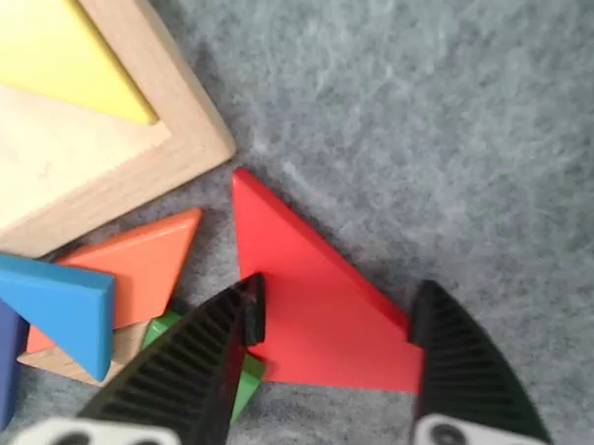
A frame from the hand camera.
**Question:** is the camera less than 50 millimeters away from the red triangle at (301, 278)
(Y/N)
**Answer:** N

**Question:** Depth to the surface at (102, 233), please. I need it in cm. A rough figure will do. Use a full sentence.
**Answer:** The range from the camera to the surface at (102, 233) is 13 centimeters.

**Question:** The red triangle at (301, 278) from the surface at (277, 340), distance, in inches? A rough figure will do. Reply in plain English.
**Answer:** Straight-line distance, the red triangle at (301, 278) to the surface at (277, 340): 1 inch.

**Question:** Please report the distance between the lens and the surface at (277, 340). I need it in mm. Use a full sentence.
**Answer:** The surface at (277, 340) has a depth from the camera of 139 millimeters.

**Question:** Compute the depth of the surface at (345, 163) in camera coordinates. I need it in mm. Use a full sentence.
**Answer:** From the lens, the surface at (345, 163) is about 114 millimeters away.

